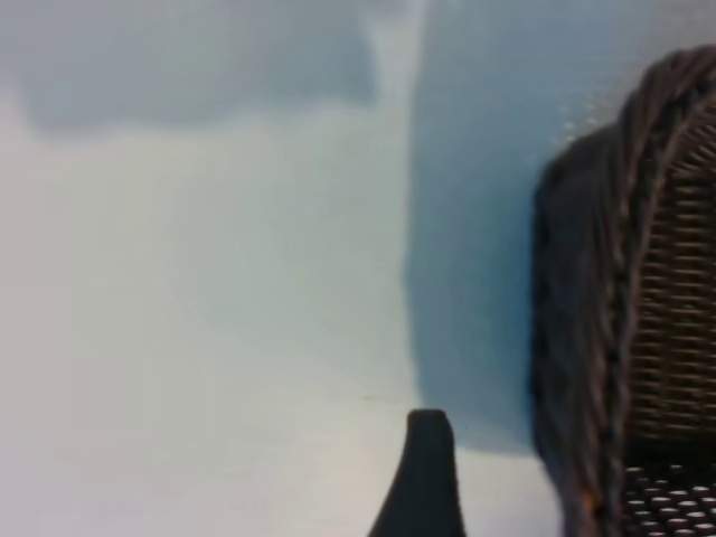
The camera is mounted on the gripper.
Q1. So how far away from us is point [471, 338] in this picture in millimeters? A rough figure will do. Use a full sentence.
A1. The distance from the camera to point [471, 338] is 239 millimetres.

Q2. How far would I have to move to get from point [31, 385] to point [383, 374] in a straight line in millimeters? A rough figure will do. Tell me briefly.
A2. Straight-line distance, point [31, 385] to point [383, 374]: 126 millimetres.

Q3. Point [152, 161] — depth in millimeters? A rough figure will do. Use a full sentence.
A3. Point [152, 161] is at a depth of 200 millimetres.

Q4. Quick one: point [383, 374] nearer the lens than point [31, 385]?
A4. nope

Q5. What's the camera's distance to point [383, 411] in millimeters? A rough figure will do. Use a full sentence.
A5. The distance between the lens and point [383, 411] is 234 millimetres.

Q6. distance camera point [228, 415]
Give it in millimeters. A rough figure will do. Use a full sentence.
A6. The camera is separated from point [228, 415] by 219 millimetres.

